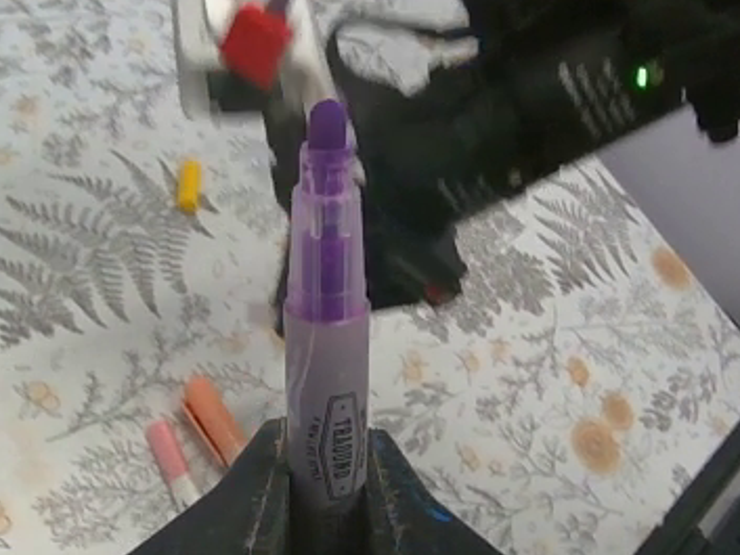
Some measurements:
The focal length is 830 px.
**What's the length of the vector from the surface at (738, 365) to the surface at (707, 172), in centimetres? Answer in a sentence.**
In the real scene, the surface at (738, 365) and the surface at (707, 172) are separated by 16.8 centimetres, point to point.

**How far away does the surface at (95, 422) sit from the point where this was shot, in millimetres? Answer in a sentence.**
Looking through the camera, the surface at (95, 422) is about 391 millimetres away.

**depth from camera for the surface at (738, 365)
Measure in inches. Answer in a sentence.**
From where the picture was taken, the surface at (738, 365) is about 26.6 inches away.

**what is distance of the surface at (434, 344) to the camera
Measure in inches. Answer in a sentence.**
Seen from the camera, the surface at (434, 344) lies at a depth of 20.7 inches.

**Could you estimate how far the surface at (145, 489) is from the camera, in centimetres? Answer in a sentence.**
The surface at (145, 489) lies at roughly 38.5 centimetres from the camera.

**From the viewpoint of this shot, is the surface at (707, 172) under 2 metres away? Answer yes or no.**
Yes

